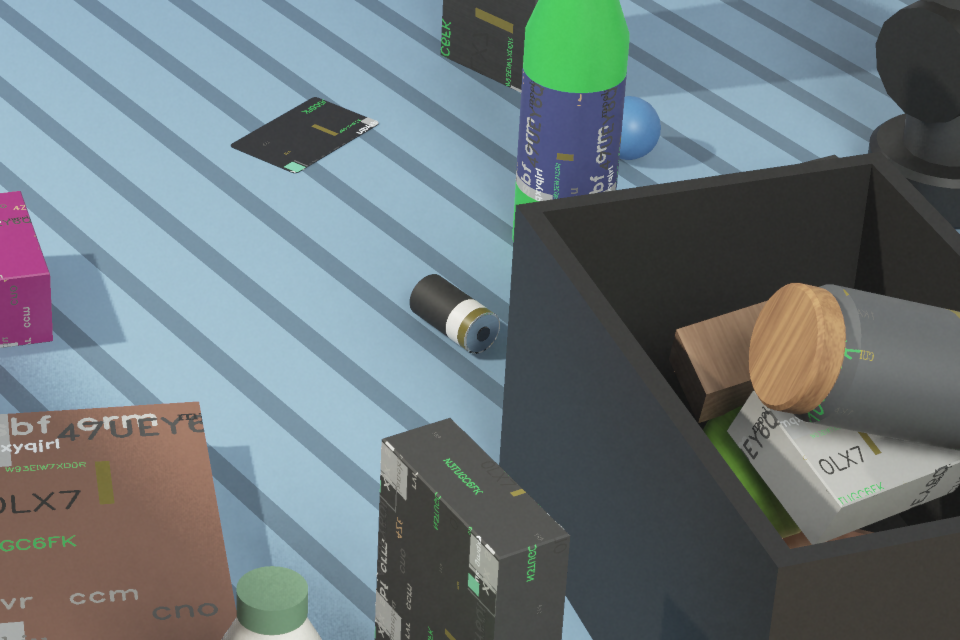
**Of the jar at pixel (x=860, y=362) and the card at pixel (x=304, y=135), which lies nearer to the camera?**
the jar

**is the battery at pixel (x=454, y=313) closer than 0.78 metres to the camera
Return a boolean.**
false

**If you stretched a string from the jar at pixel (x=860, y=362) straight to the block at pixel (x=715, y=362), how long would it be (m)?**
0.11 metres

**Looking at this photo, what's the depth of the point at (x=734, y=357) (m)?**
1.31 metres

